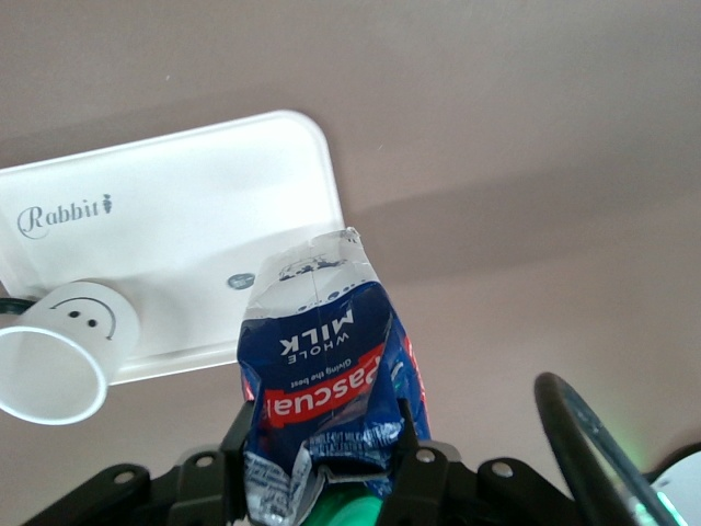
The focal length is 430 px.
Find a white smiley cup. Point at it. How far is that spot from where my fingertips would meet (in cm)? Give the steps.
Where the fingertips would meet: at (325, 419), depth ≈ 16.4 cm
White smiley cup: at (55, 389), depth ≈ 35.6 cm
Ahead = object depth − fingertip depth = 35.6 − 16.4 = 19.2 cm
Right of the fingertips ≈ -24.2 cm
Down from the fingertips ≈ 4.6 cm
Distance = √(ahead² + right² + down²) = √(19.2² + (-24.2)² + 4.6²) = 31.2 cm
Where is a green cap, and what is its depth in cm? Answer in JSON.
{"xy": [344, 504], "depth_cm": 12.1}
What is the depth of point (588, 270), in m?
0.414
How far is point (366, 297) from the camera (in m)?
0.164
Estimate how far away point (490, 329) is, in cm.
43.6
